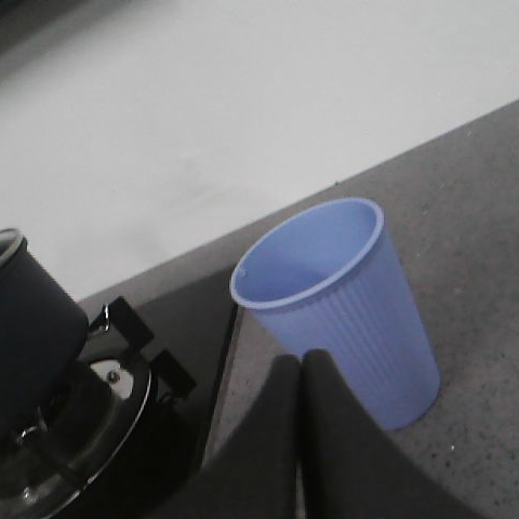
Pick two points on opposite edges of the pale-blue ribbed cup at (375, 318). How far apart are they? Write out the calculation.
Physical size ~ 11.8 cm
Edge pixels: (279, 226), (440, 380)
Size in pixels = sqrt((440 - 279)**2 + (380 - 226)**2) = 223 px
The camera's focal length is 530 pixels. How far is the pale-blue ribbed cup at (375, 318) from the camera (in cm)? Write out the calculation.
Depth = focal length * physical size / size in pixels = 530 * 11.8 / 223 = 28.0 cm
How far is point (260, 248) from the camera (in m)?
0.284
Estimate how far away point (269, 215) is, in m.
0.605
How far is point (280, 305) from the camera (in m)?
0.222
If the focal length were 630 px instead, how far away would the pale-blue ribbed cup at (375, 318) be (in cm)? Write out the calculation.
Depth = focal length * physical size / size in pixels = 630 * 11.8 / 223 = 33.3 cm
